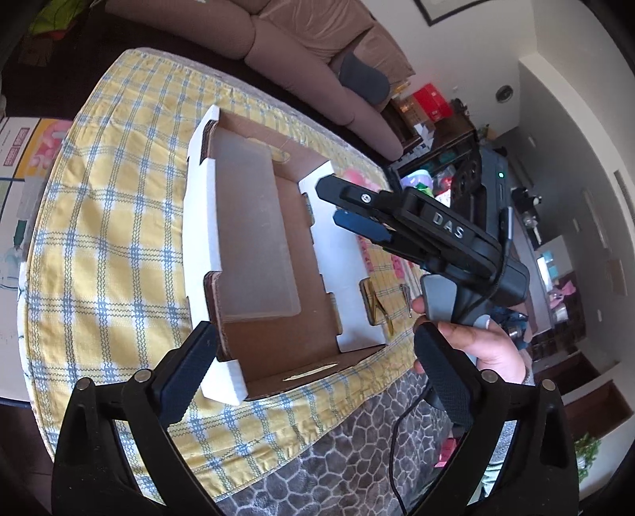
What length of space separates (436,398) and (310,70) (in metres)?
1.122

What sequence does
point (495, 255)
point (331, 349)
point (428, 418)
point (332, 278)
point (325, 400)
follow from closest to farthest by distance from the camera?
point (495, 255), point (325, 400), point (331, 349), point (332, 278), point (428, 418)

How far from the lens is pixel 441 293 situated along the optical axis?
0.164m

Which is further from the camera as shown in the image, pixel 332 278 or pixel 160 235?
pixel 332 278

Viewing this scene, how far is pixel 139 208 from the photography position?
162 mm

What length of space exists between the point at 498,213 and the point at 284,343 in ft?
0.703

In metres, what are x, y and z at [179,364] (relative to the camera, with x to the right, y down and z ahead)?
(-0.050, 0.040, 0.073)

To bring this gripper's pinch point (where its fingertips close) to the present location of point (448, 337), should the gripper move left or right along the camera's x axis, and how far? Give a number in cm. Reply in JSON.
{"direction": "right", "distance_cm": 9.4}

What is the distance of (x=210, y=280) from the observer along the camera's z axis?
0.144 metres

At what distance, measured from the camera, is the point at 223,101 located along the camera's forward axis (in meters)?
0.301

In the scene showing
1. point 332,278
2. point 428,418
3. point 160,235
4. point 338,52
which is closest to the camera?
point 160,235

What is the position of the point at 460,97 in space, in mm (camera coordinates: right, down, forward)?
(1659, -1807, 1991)

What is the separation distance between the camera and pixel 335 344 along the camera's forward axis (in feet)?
0.889

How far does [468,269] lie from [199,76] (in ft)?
1.430

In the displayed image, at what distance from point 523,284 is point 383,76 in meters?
1.692

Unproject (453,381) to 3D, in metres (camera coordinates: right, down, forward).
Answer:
(0.048, 0.044, 0.068)

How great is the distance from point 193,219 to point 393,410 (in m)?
0.369

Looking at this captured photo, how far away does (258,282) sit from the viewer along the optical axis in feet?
0.599

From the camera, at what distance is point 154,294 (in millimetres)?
152

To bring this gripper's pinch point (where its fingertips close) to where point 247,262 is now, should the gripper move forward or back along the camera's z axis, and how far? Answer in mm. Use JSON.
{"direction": "forward", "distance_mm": 50}

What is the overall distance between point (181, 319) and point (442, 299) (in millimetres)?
198

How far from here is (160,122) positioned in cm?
20.4

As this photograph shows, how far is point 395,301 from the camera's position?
17.82 inches

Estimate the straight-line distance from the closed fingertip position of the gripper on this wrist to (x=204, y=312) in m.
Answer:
0.070

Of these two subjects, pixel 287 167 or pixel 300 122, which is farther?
pixel 300 122

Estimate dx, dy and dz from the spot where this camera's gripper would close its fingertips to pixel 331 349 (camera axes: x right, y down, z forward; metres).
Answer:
(0.018, 0.071, 0.134)

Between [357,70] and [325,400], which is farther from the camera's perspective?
[357,70]
